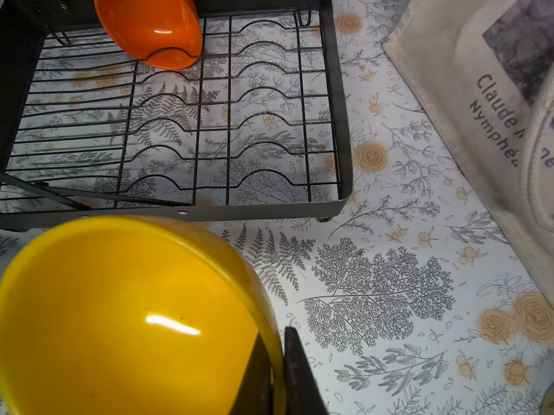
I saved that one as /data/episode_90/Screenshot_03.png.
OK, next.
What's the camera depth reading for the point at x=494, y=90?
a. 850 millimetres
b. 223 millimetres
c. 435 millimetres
b
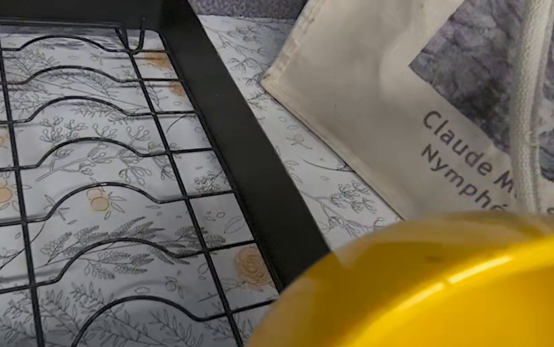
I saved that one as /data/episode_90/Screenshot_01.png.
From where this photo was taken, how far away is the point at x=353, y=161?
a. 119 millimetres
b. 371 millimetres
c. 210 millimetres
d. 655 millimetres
b
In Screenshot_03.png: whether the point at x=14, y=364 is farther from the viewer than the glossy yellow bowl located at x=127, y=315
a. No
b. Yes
a
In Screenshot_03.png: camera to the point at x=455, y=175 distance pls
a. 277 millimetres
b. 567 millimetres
a
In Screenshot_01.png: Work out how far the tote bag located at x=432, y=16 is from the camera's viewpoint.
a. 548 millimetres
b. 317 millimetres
b
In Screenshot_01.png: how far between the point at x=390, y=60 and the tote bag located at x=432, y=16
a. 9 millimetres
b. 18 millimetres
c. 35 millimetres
c
